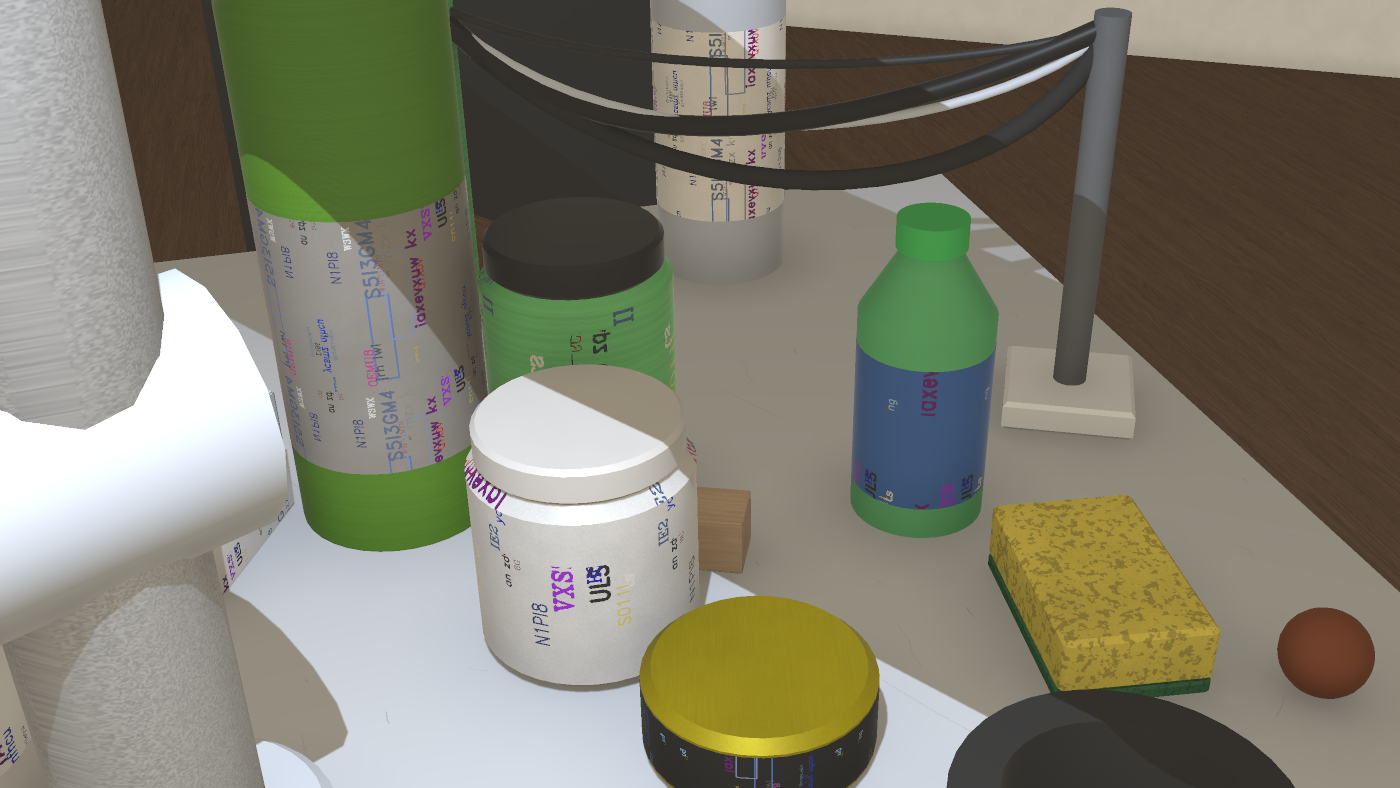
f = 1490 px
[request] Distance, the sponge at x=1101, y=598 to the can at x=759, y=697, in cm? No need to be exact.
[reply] 14
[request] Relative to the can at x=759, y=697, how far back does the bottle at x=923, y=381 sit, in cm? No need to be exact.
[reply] 10
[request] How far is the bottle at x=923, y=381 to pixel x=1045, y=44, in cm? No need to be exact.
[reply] 17
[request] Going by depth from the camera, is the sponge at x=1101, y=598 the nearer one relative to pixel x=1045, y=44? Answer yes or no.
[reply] yes
